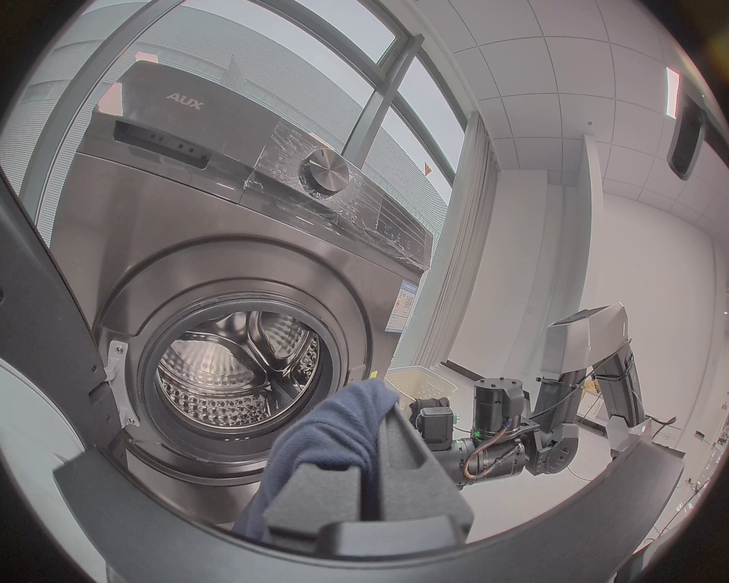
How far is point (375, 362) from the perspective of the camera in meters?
0.402

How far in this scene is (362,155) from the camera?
37.52 inches

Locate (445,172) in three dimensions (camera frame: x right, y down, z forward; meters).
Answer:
(0.779, -1.122, 1.627)

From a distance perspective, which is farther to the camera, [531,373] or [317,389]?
[531,373]

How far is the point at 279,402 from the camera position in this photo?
428 mm

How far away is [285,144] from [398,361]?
1706 millimetres

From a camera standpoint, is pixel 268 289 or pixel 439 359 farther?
pixel 439 359

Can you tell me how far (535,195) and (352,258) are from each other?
2920mm

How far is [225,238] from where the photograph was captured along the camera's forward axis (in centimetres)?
18.2

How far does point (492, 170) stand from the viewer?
1.980 m

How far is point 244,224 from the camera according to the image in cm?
18.7

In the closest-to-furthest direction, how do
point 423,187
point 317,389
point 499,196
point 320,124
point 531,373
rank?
point 317,389 → point 320,124 → point 423,187 → point 531,373 → point 499,196

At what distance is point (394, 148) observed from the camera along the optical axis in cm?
115.5

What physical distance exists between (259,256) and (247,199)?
6.6cm

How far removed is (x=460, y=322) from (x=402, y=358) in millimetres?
1080

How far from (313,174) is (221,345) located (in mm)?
498

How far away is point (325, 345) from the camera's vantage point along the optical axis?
0.316 metres

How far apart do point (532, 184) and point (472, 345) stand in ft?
7.383

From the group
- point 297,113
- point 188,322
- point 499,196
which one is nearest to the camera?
point 188,322

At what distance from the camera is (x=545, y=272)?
174.9 centimetres

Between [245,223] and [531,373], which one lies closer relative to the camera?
[245,223]

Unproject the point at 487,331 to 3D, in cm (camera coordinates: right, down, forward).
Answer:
(145.7, 48.8, 206.4)

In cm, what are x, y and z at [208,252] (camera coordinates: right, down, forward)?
(-16.5, -4.0, 17.5)
